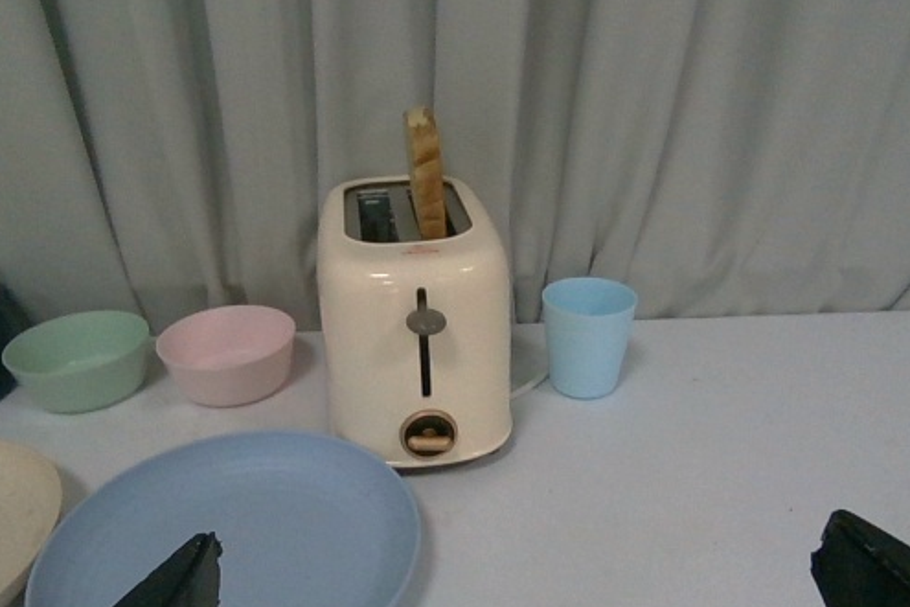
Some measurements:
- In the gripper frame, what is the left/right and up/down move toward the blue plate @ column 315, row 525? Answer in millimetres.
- In the gripper's frame, pointing the fingers straight at the blue plate @ column 315, row 525 calls for a shift of 85 mm to the left and 263 mm down.
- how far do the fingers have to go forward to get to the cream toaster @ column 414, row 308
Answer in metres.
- Roughly 0.347 m ahead of the tips.
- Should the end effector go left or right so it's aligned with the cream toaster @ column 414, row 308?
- The answer is left.
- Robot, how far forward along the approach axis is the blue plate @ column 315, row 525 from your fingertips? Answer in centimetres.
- 29.6 cm or so.
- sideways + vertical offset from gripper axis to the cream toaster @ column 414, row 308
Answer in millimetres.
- You'd move 18 mm to the left and 127 mm down.
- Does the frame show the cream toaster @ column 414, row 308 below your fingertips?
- No.
